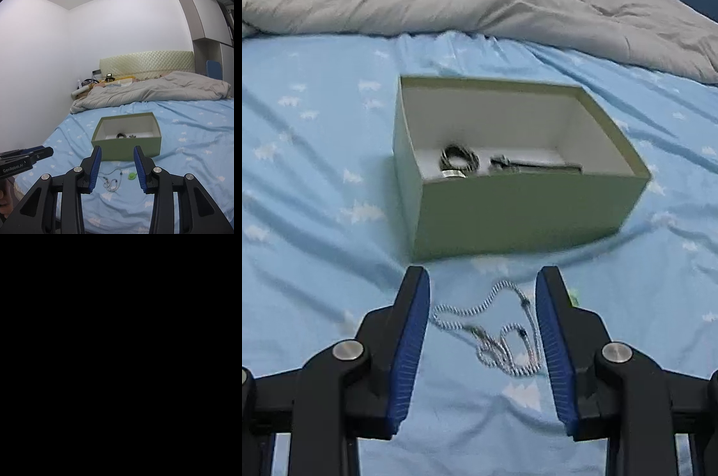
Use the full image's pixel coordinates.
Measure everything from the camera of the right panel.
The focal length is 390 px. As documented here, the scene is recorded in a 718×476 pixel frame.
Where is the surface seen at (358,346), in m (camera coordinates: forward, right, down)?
(0.076, -0.024, 0.023)

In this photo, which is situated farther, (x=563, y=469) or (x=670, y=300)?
(x=670, y=300)

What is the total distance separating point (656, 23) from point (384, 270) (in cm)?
111.5

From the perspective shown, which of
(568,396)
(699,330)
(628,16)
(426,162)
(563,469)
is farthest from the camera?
(628,16)

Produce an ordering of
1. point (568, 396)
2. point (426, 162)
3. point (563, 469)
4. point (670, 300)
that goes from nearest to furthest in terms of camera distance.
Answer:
point (568, 396), point (563, 469), point (670, 300), point (426, 162)

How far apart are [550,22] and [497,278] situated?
0.668 m

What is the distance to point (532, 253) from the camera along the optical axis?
0.411m

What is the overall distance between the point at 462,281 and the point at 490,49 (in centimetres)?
58.4

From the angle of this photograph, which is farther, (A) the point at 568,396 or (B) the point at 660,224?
(B) the point at 660,224

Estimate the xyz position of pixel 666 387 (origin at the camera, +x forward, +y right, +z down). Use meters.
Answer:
(0.069, 0.037, 0.032)

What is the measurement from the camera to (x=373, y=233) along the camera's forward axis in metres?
0.389

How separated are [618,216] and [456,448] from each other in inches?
11.24

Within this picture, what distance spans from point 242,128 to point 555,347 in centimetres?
52.2

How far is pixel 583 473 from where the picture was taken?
0.879 feet

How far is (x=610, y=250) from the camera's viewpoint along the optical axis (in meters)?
0.436

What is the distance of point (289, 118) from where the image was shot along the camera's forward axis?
48.3 cm

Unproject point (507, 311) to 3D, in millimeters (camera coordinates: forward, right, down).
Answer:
(361, 25, 68)

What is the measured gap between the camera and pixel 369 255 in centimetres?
36.4

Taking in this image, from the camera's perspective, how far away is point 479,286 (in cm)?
37.2

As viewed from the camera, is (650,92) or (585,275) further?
(650,92)

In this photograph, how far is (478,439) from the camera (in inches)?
10.76

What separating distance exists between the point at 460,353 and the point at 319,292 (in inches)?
5.27

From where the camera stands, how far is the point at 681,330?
0.369 meters
